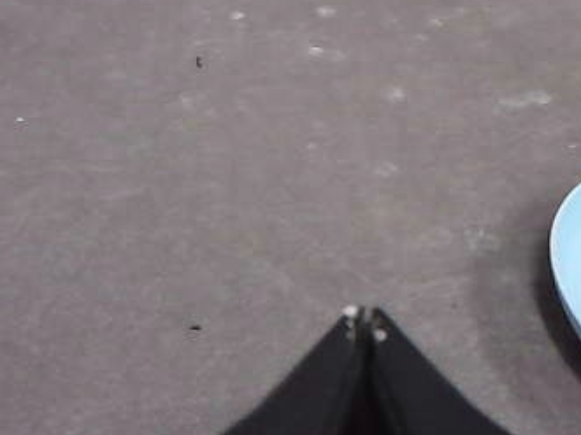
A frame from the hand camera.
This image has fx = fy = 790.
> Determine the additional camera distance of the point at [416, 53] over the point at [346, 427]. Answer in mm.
424 mm.
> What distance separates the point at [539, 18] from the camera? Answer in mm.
Roughly 576 mm from the viewpoint.
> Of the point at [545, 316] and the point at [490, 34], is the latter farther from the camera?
yes
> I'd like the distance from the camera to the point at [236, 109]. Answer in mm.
462 mm, roughly.
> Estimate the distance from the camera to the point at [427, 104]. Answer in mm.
Close to 464 mm.
